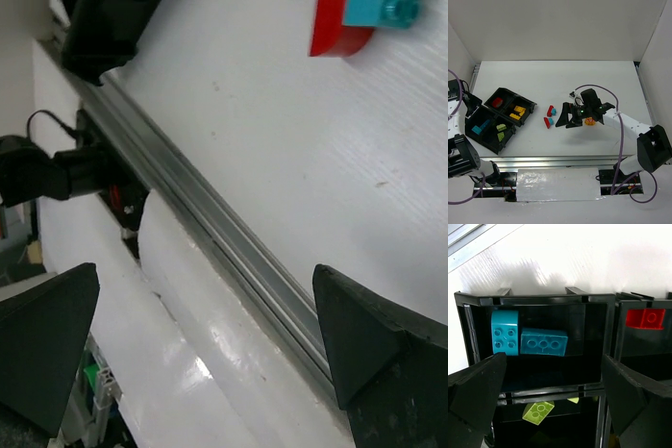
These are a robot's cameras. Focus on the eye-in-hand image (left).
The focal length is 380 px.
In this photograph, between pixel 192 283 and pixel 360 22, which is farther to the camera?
pixel 192 283

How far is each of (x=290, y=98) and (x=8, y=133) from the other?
2.120ft

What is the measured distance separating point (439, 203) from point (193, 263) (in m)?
0.26

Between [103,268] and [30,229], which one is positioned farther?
[30,229]

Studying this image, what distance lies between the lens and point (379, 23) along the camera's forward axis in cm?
17.7

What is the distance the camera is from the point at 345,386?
11.2cm

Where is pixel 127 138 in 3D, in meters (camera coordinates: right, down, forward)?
(-0.125, -0.111, 0.485)

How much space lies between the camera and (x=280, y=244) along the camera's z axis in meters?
0.31

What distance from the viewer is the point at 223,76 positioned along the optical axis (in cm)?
30.9

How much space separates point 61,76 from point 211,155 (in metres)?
0.36

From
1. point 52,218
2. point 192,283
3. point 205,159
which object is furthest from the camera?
point 52,218

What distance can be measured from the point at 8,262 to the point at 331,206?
9.359 feet

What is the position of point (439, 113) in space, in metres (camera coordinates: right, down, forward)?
(0.111, -0.056, 0.193)

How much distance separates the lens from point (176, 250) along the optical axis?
429 mm

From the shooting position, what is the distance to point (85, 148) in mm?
489

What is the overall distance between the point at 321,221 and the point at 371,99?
8.8cm

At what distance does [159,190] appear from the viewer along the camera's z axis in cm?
43.9

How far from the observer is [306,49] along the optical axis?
0.24m

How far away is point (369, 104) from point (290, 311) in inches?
7.23

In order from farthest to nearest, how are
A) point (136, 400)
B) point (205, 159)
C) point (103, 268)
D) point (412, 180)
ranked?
1. point (136, 400)
2. point (103, 268)
3. point (205, 159)
4. point (412, 180)

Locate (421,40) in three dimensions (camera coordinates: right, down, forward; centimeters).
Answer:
(10.0, -9.3, 19.1)

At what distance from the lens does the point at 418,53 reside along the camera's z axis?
0.19 m

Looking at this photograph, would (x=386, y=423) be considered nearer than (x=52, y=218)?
Yes
